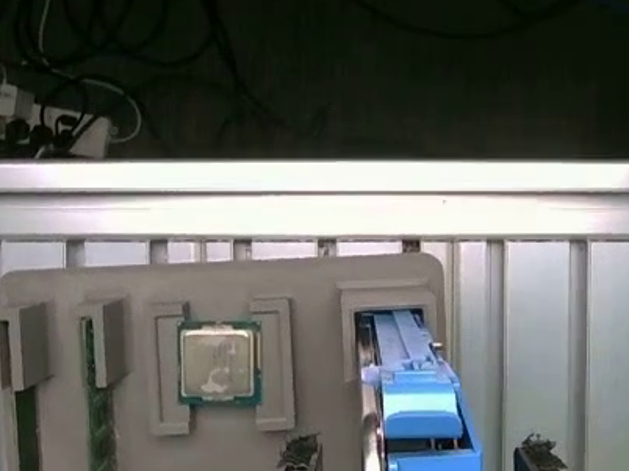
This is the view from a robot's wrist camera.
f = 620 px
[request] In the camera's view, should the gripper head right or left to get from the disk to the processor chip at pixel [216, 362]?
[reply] left
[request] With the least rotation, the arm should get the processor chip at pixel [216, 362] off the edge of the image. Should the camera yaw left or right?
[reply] right
